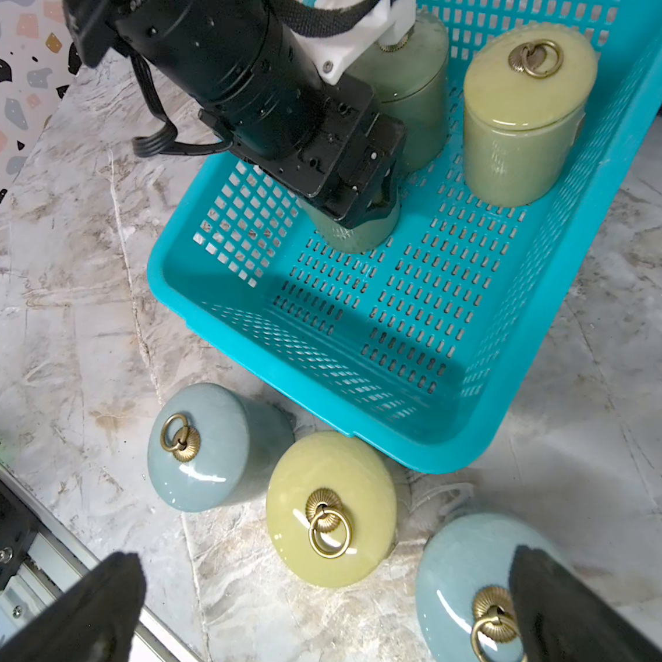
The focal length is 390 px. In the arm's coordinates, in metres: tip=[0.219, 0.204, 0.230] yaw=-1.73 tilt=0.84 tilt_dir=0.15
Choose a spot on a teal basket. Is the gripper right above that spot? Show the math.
Teal basket: pixel (397, 338)
Going straight down, the gripper lands at: (424, 517)
Gap right in the image ≈ -0.014 m
Gap up in the image ≈ 0.128 m
Image right, in the arm's axes = (cos(yaw), sin(yaw)) = (cos(-1.73), sin(-1.73)) = (-0.159, -0.987)
Image up, in the arm's axes = (-sin(yaw), cos(yaw)) = (0.987, -0.159)
Move = gap right × image right + gap up × image up = -0.014 × (-0.159, -0.987) + 0.128 × (0.987, -0.159) = (0.129, -0.007) m
Goal = tip + move = (0.219, 0.204) + (0.129, -0.007) = (0.348, 0.197) m
Distance to move = √(0.129² + (-0.007)²) = 0.129 m
Lined up (within 0.02 m)? 0.129 ≥ 0.02, so no
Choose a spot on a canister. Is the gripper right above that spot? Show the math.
Canister: pixel (533, 74)
Going straight down, the gripper lands at: (424, 517)
Gap right in the image ≈ 0.093 m
Gap up in the image ≈ 0.246 m
Image right, in the arm's axes = (cos(yaw), sin(yaw)) = (cos(-1.73), sin(-1.73)) = (-0.159, -0.987)
Image up, in the arm's axes = (-sin(yaw), cos(yaw)) = (0.987, -0.159)
Move = gap right × image right + gap up × image up = 0.093 × (-0.159, -0.987) + 0.246 × (0.987, -0.159) = (0.228, -0.131) m
Goal = tip + move = (0.219, 0.204) + (0.228, -0.131) = (0.447, 0.073) m
Distance to move = √(0.228² + (-0.131)²) = 0.263 m
Lined up (within 0.02 m)? 0.263 ≥ 0.02, so no
